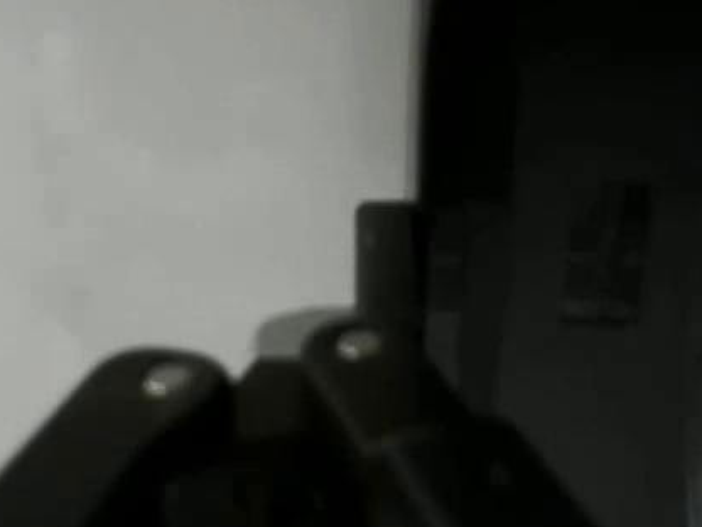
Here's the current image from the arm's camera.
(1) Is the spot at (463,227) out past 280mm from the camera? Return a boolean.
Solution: False
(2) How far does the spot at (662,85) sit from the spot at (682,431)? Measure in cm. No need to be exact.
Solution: Straight line: 5cm.
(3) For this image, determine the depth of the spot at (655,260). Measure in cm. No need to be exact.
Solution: Somewhere near 15cm.
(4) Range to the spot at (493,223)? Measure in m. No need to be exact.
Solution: Looks like 0.15m.
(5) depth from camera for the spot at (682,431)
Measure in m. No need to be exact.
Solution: It's about 0.16m away.
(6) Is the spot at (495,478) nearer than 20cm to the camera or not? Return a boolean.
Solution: True
